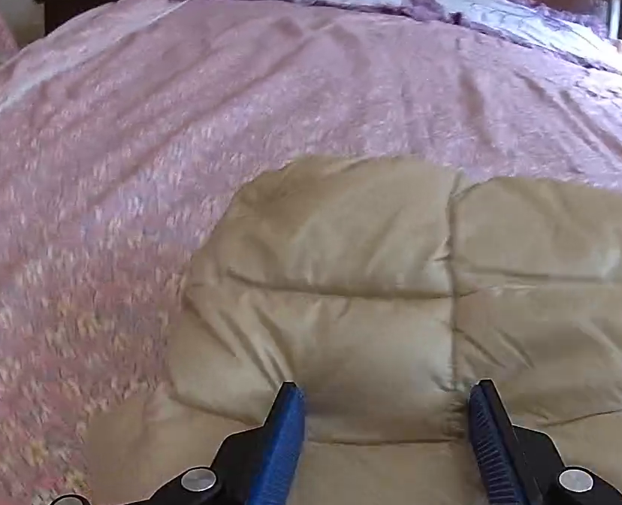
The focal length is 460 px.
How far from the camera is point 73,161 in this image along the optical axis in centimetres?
33.1

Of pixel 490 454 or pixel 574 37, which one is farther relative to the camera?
pixel 574 37

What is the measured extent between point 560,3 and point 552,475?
6.183 feet

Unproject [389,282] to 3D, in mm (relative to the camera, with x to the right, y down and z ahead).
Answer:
(23, 9, 132)

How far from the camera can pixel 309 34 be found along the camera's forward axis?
719 millimetres

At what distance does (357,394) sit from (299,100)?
388mm

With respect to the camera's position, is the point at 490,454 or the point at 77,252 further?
the point at 77,252

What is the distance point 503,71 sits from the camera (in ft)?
2.308

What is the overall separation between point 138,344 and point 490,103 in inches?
19.48

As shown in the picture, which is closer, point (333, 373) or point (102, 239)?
point (333, 373)

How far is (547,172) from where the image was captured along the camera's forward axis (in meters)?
0.370

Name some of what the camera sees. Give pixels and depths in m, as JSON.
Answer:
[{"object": "beige puffy coat", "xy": [543, 331], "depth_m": 0.119}]

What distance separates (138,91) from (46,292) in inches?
13.11

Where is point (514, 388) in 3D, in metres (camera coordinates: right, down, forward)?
(0.055, 0.037, 0.113)

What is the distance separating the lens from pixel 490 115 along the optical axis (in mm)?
474

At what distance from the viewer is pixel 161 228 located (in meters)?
0.262

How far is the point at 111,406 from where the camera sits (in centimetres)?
16.7

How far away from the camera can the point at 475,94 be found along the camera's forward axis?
1.775 feet
